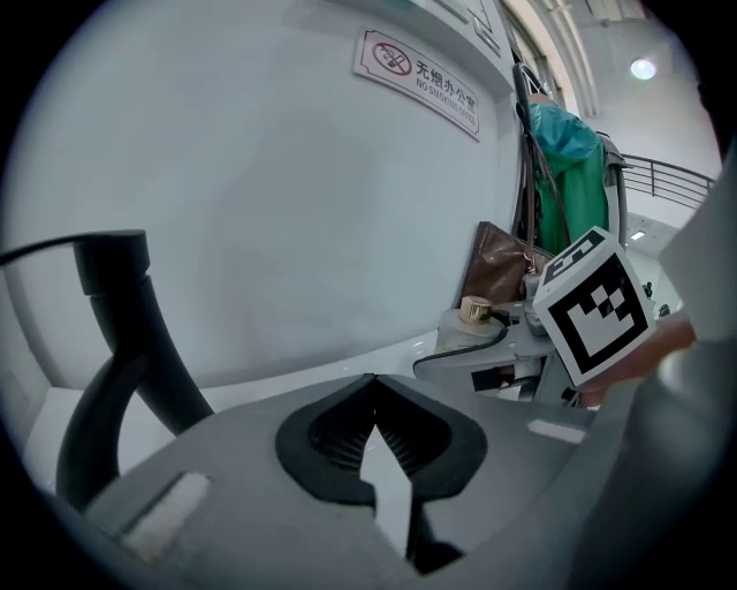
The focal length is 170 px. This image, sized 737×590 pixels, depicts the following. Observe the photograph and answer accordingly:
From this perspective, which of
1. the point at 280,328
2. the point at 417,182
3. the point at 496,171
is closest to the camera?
the point at 280,328

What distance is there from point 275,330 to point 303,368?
0.067 metres

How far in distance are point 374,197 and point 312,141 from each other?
9.0 cm

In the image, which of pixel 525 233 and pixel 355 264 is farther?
pixel 525 233

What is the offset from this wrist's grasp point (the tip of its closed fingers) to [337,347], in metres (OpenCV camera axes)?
(-0.052, 0.021, 0.116)

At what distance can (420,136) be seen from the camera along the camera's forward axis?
182mm

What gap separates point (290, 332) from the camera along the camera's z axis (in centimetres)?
18.9

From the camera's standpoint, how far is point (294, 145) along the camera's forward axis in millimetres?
130

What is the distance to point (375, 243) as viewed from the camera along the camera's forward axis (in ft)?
0.676

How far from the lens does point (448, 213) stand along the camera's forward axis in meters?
0.245

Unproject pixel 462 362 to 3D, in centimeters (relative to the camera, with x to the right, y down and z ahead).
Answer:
(6.9, 5.3, 11.7)

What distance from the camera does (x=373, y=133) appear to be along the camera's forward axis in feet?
0.515

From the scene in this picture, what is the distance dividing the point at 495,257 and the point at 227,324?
16.20 inches

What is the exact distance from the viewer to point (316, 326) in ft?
0.667

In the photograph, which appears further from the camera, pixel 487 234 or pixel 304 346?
pixel 487 234

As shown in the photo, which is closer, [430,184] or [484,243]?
[430,184]

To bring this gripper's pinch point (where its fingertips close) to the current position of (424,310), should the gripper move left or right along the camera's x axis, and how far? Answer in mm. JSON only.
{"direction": "right", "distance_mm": 83}

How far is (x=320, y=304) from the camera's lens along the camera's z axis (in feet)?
0.648

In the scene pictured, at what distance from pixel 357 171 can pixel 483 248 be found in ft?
0.834

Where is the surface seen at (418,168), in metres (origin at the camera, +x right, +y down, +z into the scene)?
(0.063, -0.164, 0.198)

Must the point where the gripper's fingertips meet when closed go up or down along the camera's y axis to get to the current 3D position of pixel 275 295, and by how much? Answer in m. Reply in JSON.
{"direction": "up", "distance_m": 0.050}

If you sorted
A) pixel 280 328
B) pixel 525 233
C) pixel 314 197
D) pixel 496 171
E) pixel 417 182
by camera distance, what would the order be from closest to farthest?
pixel 314 197 < pixel 280 328 < pixel 417 182 < pixel 496 171 < pixel 525 233

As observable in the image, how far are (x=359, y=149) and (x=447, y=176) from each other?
0.143 m

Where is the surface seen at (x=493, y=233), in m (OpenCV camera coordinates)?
(0.227, -0.110, 0.275)

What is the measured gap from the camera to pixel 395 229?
21.2cm

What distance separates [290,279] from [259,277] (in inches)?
1.24

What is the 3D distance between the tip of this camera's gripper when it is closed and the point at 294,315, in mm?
124
